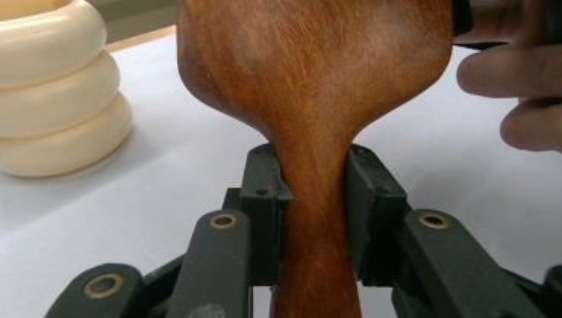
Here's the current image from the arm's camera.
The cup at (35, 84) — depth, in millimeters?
188
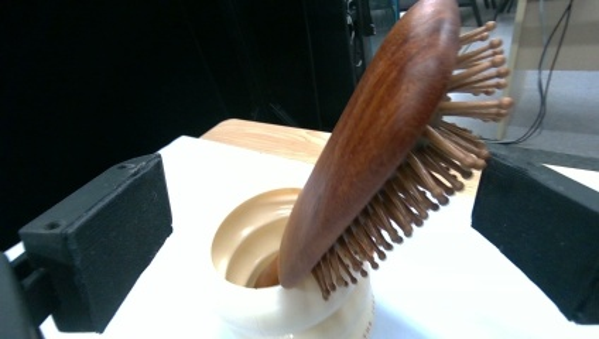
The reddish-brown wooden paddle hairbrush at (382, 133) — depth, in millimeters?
78
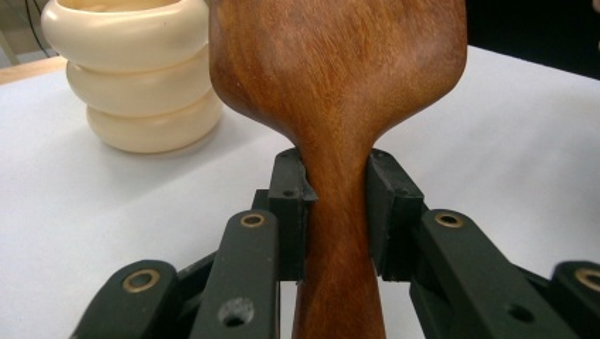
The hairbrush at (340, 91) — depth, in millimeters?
84
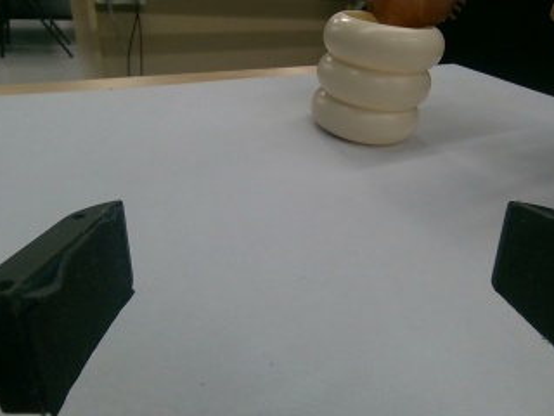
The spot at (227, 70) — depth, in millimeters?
1634
